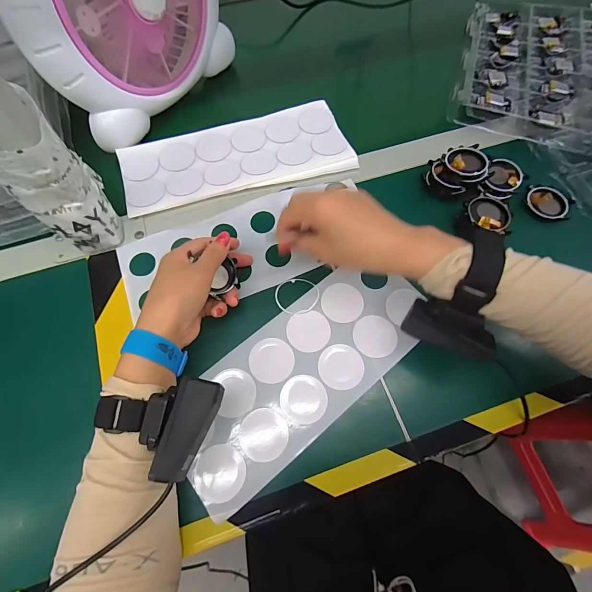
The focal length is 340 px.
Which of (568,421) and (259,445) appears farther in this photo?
(568,421)

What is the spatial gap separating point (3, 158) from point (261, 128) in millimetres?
283

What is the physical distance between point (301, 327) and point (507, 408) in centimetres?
20.0

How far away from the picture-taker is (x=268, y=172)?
0.409 m

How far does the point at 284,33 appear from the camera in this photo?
22.87 inches

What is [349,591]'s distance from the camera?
0.364 m

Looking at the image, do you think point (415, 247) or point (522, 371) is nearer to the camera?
point (415, 247)

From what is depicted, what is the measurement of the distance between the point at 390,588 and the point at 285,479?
7.76 inches

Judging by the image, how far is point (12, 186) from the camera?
268 millimetres

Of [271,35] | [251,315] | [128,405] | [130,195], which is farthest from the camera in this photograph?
[271,35]

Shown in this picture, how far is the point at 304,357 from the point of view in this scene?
323 millimetres

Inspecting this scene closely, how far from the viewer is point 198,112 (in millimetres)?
508

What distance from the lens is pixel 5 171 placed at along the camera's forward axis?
10.09 inches

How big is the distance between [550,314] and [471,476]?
92.3cm

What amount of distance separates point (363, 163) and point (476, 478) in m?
0.959

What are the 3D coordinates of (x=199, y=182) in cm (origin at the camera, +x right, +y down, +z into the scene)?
(-11.6, -13.7, 40.3)

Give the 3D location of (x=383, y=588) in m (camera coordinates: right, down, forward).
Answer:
(0.091, 0.308, 0.353)

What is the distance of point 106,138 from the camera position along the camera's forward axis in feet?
1.347

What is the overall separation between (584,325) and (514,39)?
49.2 centimetres

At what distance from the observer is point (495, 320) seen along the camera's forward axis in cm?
26.4

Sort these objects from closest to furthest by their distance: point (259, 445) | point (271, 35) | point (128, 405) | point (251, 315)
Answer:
point (128, 405), point (259, 445), point (251, 315), point (271, 35)

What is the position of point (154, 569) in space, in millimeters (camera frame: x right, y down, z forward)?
(-94, 181, 223)

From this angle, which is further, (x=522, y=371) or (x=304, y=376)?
(x=522, y=371)
